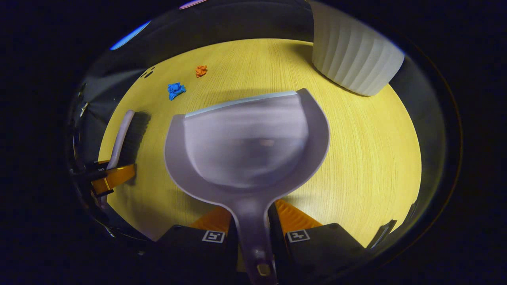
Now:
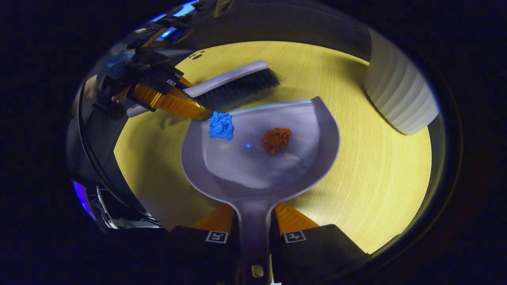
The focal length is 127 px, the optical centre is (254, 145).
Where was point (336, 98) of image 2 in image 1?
[288, 80]
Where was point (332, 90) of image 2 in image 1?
[282, 74]
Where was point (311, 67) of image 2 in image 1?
[258, 59]
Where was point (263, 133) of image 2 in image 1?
moved
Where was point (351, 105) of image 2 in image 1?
[304, 83]
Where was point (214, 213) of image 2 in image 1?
[208, 217]
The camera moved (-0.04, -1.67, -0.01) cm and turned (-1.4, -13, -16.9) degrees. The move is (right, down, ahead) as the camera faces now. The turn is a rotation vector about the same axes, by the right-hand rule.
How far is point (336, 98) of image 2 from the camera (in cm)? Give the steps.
Match in image 1: (288, 80)
Lens distortion: too large to triangulate
Depth ≈ 17.0 cm
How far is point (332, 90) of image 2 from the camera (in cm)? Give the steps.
Match in image 1: (282, 74)
Lens distortion: too large to triangulate
Depth ≈ 17.8 cm
